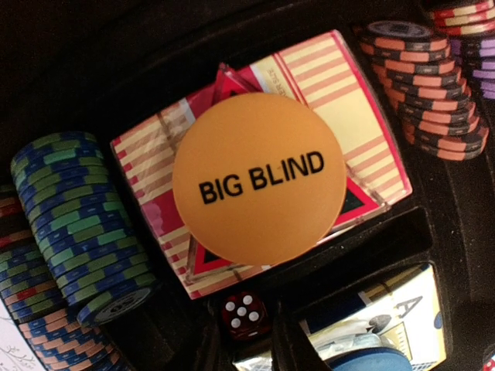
Is it an upward or downward move in the gripper's image to point at the orange disc? Reply in plain English.
Answer: Camera frame says up.
fingertips—the small red die at (244, 316) distance in meters? Reply in plain English.
Answer: I'd put it at 0.006 m.
